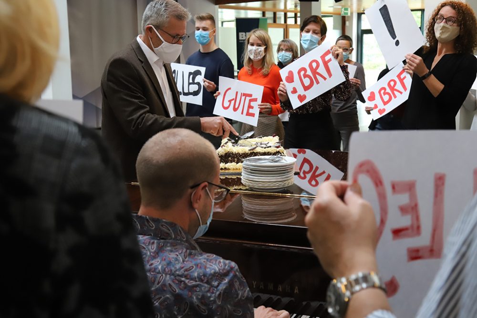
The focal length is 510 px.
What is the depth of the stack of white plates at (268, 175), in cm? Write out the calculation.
Edge pixels: (241, 172), (294, 172)
Actual size ≈ 25.4 cm
Size in pixels = 294 − 241 = 53 px
Distance = focal length × actual size ÷ size in pixels = 510 × 25.4 ÷ 53 = 244.4 cm
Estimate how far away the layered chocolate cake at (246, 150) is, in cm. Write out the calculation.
Edge pixels: (217, 155), (285, 152)
Actual size ≈ 37.6 cm
Size in pixels = √((285 − 217)² + (155 − 152)²) = 68 px
Distance = focal length × actual size ÷ size in pixels = 510 × 37.6 ÷ 68 = 282.0 cm
